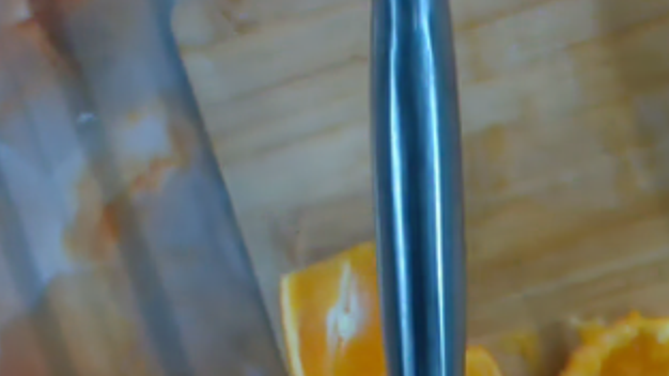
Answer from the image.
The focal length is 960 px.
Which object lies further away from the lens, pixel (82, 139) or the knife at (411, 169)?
pixel (82, 139)
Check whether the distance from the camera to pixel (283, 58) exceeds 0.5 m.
no
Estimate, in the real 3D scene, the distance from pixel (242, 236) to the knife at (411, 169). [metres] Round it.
0.21 m
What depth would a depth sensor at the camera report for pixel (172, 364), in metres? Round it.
0.36 m
